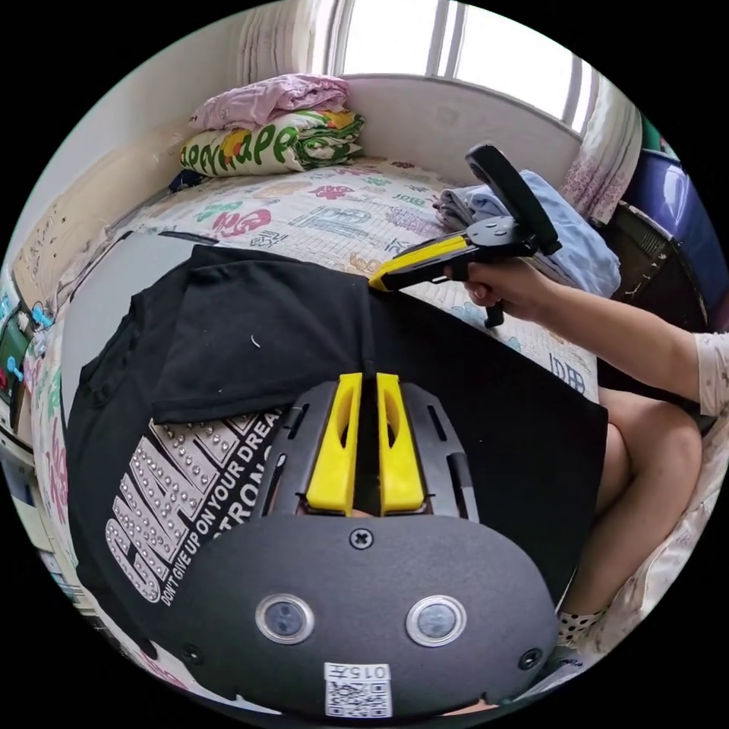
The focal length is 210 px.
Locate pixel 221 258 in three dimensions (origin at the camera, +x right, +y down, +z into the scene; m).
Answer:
(-0.215, -0.164, 0.241)

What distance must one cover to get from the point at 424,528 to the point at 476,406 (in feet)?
0.56

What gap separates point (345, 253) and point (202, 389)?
0.28 metres

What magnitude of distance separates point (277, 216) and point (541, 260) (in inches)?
22.54

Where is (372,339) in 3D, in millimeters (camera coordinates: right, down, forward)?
(3, -32, 208)

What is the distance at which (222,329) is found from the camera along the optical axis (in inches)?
7.62

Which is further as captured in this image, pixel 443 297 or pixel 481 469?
pixel 443 297

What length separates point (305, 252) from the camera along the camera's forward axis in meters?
0.31

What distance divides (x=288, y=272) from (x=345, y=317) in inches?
3.94

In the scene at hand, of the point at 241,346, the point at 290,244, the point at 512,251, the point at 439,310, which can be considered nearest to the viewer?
the point at 512,251

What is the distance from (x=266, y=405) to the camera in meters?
0.17

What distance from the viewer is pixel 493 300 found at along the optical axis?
19.0cm

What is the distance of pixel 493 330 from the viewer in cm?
24.9

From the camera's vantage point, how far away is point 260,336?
194mm

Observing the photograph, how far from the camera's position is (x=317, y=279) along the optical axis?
23.4cm

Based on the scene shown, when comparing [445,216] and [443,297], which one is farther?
[445,216]

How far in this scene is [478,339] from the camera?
0.23 m

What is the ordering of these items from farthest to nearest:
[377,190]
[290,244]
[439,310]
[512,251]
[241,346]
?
1. [377,190]
2. [290,244]
3. [439,310]
4. [241,346]
5. [512,251]

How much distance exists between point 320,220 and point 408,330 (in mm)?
351

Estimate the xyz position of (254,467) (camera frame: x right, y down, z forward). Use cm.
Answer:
(-9.2, 7.7, 14.7)

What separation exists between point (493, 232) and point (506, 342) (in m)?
0.14

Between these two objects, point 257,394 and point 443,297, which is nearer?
point 257,394

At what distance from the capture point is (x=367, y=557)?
42mm
